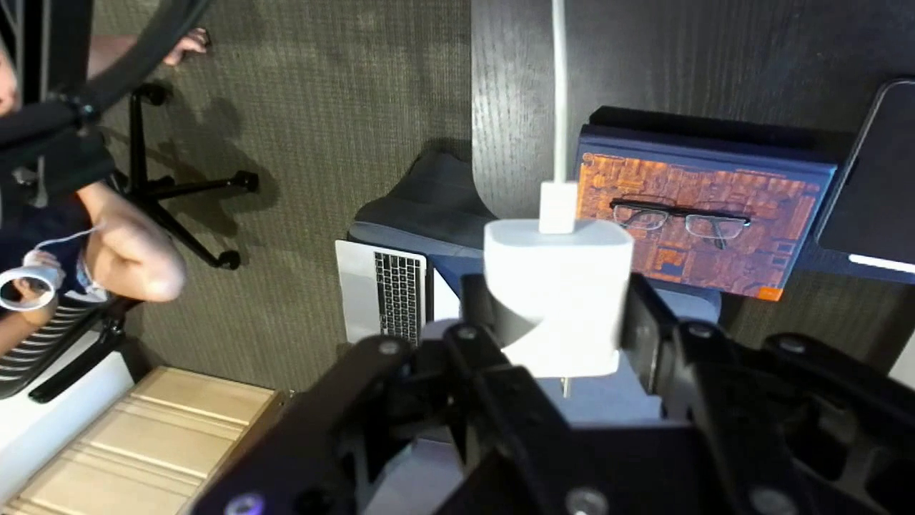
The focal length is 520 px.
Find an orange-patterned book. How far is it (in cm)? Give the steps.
Pixel: (713, 201)
Edges: (690, 284), (709, 140)
Apparent size = √((709 - 690)² + (284 - 140)²) = 145 px
Physical size ≈ 15.8 cm
Distance = focal length × physical size / apparent size = 520 × 15.8 / 145 = 56.7 cm
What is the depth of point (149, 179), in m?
1.823
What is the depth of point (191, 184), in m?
1.660
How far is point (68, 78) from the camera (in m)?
0.277
